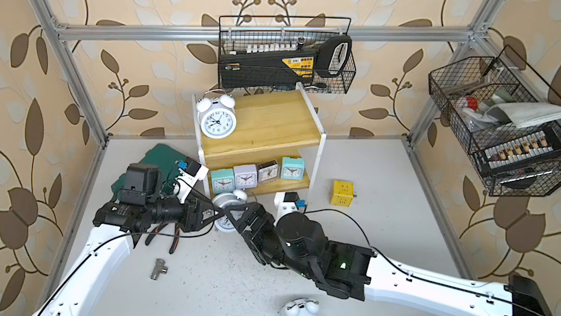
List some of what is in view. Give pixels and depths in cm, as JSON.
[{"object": "clear square alarm clock", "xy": [267, 172], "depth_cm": 87.6}, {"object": "small grey metal clip", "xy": [160, 267], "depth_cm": 89.9}, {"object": "yellow cube box", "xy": [342, 191], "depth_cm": 101.0}]
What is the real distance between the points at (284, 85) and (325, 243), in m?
0.49
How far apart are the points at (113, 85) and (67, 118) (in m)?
0.18
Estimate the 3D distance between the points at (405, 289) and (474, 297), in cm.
8.3
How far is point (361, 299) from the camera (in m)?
0.53
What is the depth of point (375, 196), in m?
1.07
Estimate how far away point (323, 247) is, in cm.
53.9
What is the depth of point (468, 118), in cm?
76.5
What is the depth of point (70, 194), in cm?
102.1
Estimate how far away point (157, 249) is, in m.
0.97
